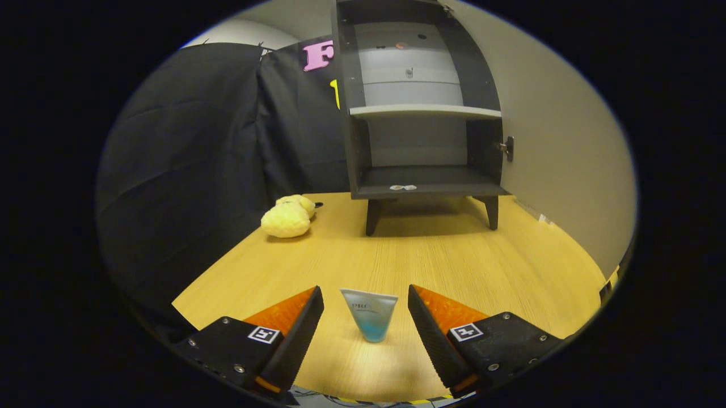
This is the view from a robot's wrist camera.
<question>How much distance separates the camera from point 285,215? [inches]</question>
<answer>~18 inches</answer>
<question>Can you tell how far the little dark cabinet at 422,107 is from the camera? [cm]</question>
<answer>~31 centimetres</answer>
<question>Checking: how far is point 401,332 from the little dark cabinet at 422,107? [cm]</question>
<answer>~45 centimetres</answer>
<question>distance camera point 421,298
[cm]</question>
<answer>~12 centimetres</answer>
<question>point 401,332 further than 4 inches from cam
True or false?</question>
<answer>True</answer>
